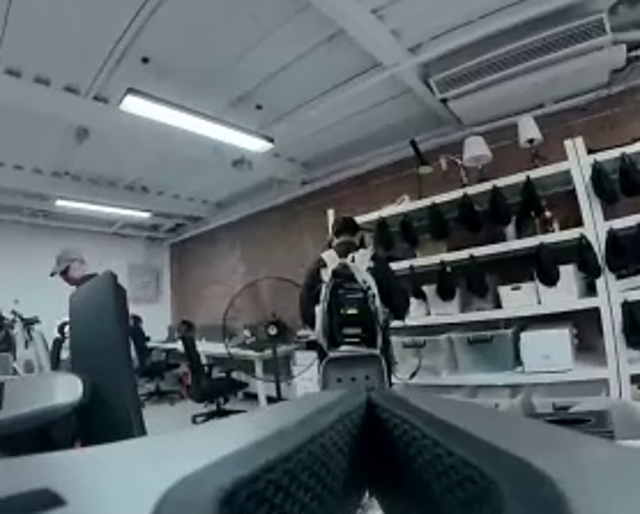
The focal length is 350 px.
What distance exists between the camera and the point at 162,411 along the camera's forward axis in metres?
4.55

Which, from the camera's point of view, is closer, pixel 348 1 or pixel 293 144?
pixel 348 1

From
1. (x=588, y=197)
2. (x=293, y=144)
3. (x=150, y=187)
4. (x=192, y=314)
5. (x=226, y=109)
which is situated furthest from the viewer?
(x=192, y=314)

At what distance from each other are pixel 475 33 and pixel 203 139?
9.416 ft

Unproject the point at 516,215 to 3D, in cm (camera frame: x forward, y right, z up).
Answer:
(216.7, 136.1, 27.6)

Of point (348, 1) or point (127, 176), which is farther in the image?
point (127, 176)

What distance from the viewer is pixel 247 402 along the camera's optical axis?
4.72m

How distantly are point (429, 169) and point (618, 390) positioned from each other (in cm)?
212.7

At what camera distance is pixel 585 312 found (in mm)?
2202

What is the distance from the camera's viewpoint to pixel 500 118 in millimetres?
2719

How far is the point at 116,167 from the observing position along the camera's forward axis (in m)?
4.11

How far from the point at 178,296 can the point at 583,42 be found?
7.09 meters

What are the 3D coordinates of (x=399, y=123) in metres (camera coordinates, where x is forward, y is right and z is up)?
(3.448, 0.823, 1.416)

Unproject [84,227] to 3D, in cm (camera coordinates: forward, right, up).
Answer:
(559.8, -413.1, 45.7)

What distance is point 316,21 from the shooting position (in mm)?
2034

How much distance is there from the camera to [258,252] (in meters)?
5.07

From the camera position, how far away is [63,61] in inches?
83.93

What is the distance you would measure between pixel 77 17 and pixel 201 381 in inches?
136.11

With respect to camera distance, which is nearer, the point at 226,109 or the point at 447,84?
the point at 447,84

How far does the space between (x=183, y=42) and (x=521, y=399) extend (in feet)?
11.13

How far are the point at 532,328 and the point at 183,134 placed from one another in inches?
144.21

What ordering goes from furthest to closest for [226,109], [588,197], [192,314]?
[192,314] → [226,109] → [588,197]

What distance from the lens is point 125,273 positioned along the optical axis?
612.3cm
